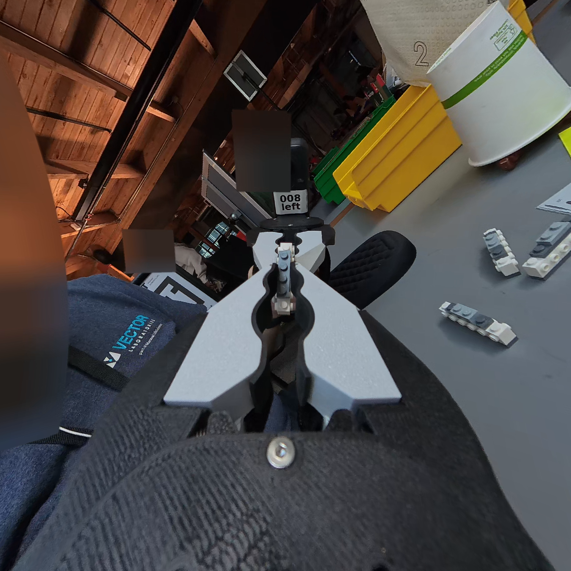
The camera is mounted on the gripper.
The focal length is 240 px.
### Distance, the brick strip at (x=284, y=278) to the cup at (x=506, y=102)?
10.7 inches

### Range to the point at (x=407, y=183)?
15.6 inches

### Camera distance of the point at (x=505, y=202)?
8.8 inches

### Which has the larger depth value, the cup at (x=506, y=102) or the point at (x=351, y=204)?
The point at (x=351, y=204)

### What's the range from the camera to the point at (x=511, y=303)?
6.3 inches

### I want to know how far the point at (x=505, y=202) is from the point at (x=351, y=204).
17.4 inches

